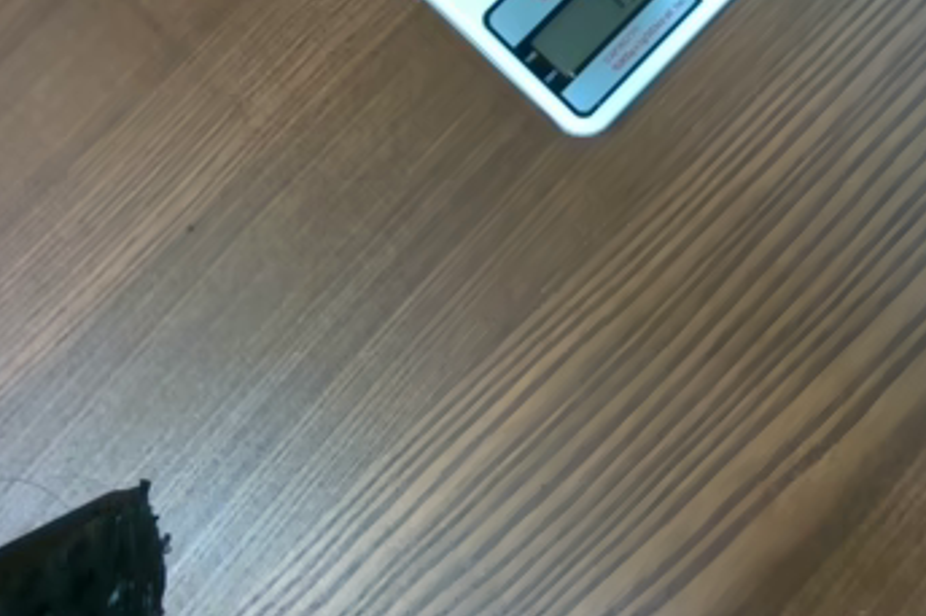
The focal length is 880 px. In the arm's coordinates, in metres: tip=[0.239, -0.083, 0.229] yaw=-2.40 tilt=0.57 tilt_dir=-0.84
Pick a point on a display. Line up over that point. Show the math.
Display: at (590, 6)
Where the gripper would land: (584, 397)
Error right in the picture ≈ 0.001 m
Error up in the picture ≈ 0.147 m
Picture right, in the arm's axes = (cos(yaw), sin(yaw)) = (cos(-2.40), sin(-2.40)) = (-0.737, -0.675)
Picture up, in the arm's axes = (-sin(yaw), cos(yaw)) = (0.675, -0.737)
Move = error right × picture right + error up × picture up = 0.001 × (-0.737, -0.675) + 0.147 × (0.675, -0.737) = (0.098, -0.109) m
Target = tip + move = (0.239, -0.083) + (0.098, -0.109) = (0.337, -0.192) m
Length of the move = √(0.098² + (-0.109)²) = 0.147 m
Lined up before the move (within 0.02 m)? 0.147 ≥ 0.02, so no
